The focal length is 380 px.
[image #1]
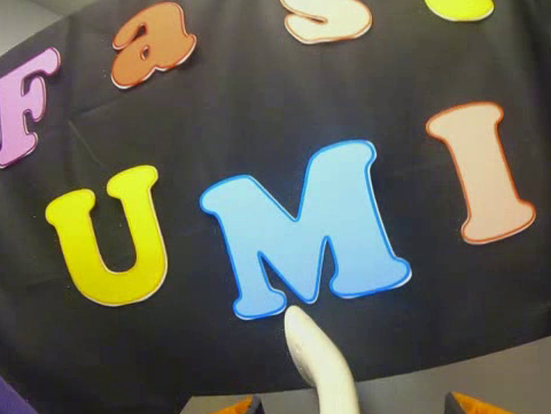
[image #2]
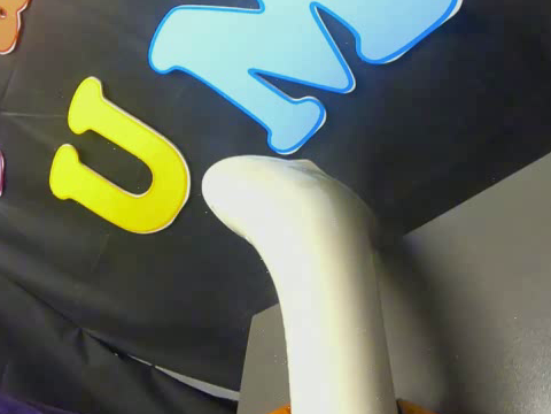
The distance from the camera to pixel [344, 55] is forty-four centimetres.
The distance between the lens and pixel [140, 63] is fifty-one centimetres.
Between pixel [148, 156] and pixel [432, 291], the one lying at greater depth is pixel [148, 156].
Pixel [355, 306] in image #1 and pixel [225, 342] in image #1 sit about twenty-eight centimetres from each other.
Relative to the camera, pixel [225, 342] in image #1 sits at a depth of seventy-two centimetres.
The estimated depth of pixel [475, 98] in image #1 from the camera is sixty-three centimetres.
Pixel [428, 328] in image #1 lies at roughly sixty-four centimetres from the camera.
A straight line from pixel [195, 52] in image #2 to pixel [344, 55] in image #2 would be twenty-one centimetres long.
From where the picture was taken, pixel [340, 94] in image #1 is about sixty-nine centimetres away.
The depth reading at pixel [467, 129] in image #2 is forty-five centimetres.
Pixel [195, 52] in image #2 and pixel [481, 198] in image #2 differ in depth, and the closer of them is pixel [481, 198] in image #2.
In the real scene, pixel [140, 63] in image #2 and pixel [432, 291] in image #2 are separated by fifty-four centimetres, point to point.
